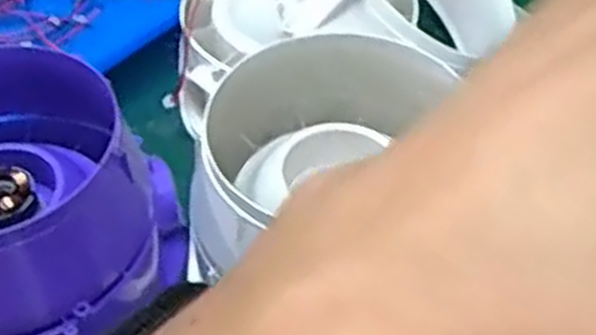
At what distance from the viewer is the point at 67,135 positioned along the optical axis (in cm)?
44.1

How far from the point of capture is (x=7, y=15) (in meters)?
0.549

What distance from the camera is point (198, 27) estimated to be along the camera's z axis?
1.565ft

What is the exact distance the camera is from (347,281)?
124mm

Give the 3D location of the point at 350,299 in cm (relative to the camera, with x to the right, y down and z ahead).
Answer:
(0.7, 1.8, 12.3)

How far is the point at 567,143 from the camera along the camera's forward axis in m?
0.109

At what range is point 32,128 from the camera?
0.429 m

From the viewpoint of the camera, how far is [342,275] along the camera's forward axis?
0.410ft

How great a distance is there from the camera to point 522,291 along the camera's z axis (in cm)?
11.0

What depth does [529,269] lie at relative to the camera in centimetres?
11.0
